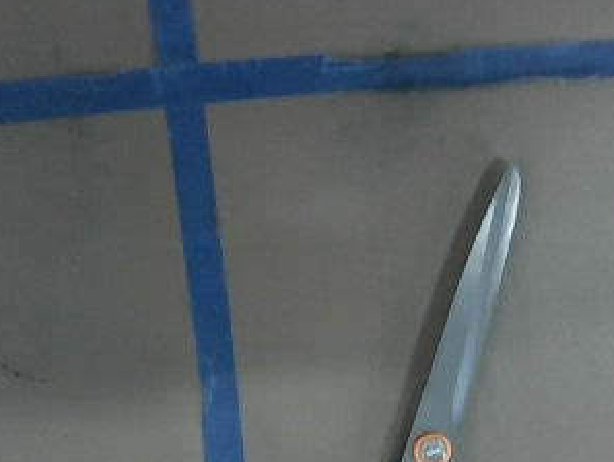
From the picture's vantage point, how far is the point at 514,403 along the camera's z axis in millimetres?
269

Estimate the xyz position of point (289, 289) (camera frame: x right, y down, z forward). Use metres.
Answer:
(-0.005, 0.016, 0.258)

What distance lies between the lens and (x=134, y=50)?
0.245 m

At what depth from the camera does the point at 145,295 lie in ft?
0.834

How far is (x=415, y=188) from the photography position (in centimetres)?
25.7

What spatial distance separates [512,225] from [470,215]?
0.038 ft

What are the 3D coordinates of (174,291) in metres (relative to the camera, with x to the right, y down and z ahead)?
(-0.035, 0.016, 0.255)

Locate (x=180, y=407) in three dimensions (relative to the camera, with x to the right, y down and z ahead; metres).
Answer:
(-0.035, 0.048, 0.259)

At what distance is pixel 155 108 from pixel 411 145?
6.7 centimetres

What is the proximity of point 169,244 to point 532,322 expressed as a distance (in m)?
0.103

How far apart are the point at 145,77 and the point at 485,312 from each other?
11.0 centimetres

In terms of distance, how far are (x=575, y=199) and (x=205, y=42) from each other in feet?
0.355

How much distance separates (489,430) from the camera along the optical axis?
0.885ft

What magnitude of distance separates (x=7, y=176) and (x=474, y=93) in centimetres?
12.3

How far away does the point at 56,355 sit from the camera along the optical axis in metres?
0.254

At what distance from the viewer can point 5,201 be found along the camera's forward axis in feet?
0.810

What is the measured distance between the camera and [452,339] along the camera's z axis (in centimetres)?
26.0

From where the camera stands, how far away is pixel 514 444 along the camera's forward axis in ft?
0.890
